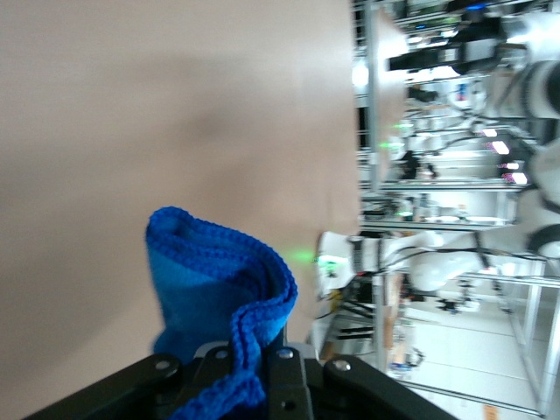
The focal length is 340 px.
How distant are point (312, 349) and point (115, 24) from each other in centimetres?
44.3

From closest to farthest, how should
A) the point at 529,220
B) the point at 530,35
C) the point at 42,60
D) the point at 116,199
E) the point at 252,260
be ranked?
the point at 252,260
the point at 42,60
the point at 116,199
the point at 530,35
the point at 529,220

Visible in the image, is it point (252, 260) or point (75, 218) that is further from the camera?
point (75, 218)

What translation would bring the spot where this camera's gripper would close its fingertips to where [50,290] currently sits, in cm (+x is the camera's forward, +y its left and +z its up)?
(17.7, 22.5, -1.6)

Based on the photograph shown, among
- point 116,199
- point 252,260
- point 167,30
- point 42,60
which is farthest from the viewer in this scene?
point 167,30

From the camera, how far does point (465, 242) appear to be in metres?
1.01

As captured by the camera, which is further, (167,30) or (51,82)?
(167,30)

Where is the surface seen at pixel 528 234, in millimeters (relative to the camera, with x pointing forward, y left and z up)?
(737, -540, -46)

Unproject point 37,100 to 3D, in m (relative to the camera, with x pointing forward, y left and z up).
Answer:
(0.325, 0.238, 0.110)

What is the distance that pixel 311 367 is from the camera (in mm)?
118

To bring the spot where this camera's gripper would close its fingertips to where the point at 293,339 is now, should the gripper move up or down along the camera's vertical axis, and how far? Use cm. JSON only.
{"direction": "down", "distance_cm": 29.1}

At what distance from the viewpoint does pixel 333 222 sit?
131.8 cm

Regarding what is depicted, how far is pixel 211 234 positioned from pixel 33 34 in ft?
1.05

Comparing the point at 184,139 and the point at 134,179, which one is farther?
the point at 184,139

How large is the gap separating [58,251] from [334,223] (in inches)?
41.87

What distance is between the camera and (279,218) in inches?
33.35

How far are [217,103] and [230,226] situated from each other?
22.3 cm

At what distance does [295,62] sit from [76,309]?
0.80 m

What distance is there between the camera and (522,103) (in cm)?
55.2

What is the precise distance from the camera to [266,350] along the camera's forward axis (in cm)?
12.7

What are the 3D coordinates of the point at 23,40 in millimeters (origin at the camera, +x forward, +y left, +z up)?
(314, 242, 161)

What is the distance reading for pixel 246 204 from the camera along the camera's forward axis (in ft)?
2.29

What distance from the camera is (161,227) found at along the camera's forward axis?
0.507 feet

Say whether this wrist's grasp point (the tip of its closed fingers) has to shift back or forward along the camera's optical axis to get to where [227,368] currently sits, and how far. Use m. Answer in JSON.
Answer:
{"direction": "back", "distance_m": 0.054}

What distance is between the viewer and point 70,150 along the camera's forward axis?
35.6cm

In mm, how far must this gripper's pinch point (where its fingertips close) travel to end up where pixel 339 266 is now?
1000

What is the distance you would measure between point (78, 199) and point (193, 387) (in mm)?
341
